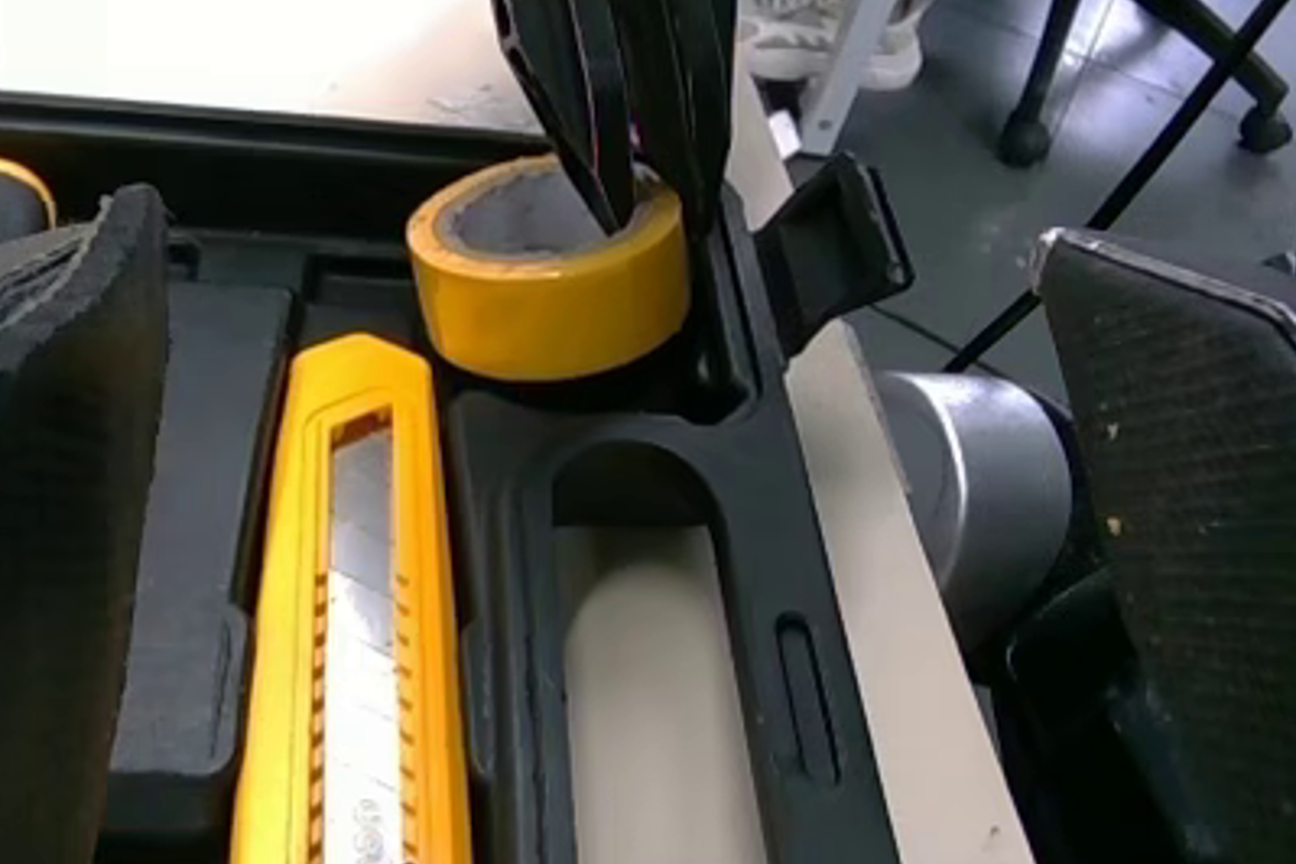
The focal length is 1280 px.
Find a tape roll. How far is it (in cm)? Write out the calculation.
Position in the image: (524, 290)
Edges: (421, 295), (682, 243)
Span in pixels = √((682 - 421)² + (295 - 243)²) = 266 px
True span ≈ 4.5 cm
Depth = focal length · true span / span in pixels = 1280 · 4.5 / 266 = 21.7 cm
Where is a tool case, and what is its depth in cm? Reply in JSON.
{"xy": [800, 654], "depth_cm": 17.8}
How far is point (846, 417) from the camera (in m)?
0.25
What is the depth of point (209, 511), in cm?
19.0
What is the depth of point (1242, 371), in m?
0.07
